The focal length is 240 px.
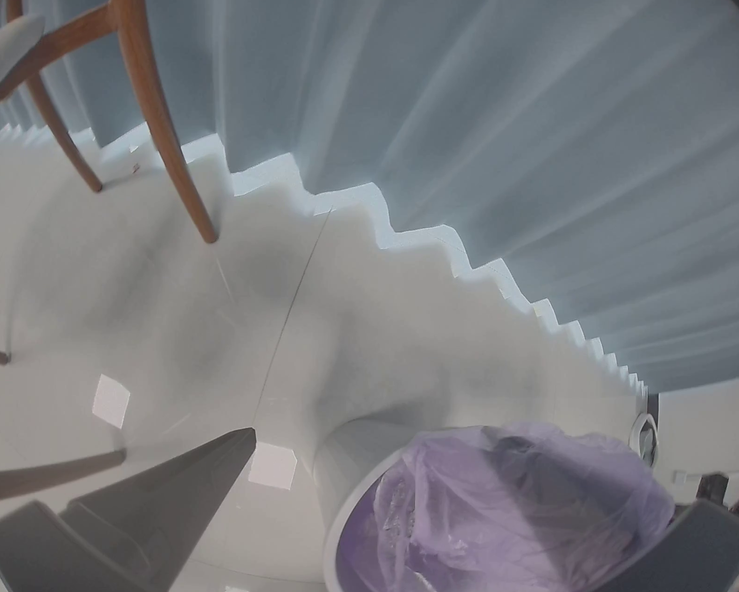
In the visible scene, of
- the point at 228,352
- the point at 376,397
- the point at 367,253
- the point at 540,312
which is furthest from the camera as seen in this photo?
the point at 540,312

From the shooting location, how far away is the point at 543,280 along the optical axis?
542 mm

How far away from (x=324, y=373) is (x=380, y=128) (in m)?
0.423

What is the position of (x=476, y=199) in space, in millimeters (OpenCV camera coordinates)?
(221, -200, 462)

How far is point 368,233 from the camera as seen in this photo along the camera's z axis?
1.685 feet

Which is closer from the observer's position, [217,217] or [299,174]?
[217,217]

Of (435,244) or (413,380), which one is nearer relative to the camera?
(413,380)

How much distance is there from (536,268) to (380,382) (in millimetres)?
478

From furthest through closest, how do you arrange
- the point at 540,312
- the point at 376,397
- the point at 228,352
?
the point at 540,312
the point at 376,397
the point at 228,352

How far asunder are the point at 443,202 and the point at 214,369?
1.633 ft

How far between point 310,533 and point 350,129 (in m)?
0.668

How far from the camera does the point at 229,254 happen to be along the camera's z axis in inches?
15.70

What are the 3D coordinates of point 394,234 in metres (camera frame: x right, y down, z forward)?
(0.056, -0.137, 0.537)

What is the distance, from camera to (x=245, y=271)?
40.1 cm

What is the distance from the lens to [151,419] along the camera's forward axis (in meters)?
0.274

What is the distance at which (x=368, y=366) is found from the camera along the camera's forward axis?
1.406 feet

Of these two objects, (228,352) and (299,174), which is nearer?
(228,352)

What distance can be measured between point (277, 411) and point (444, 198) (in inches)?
18.42

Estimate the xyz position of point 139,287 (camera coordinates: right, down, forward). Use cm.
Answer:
(-40.5, -2.2, 32.3)

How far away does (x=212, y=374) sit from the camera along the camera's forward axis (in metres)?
0.334

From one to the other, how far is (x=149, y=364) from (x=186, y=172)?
0.994ft

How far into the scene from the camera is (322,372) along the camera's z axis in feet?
1.303

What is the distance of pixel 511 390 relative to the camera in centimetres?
53.7
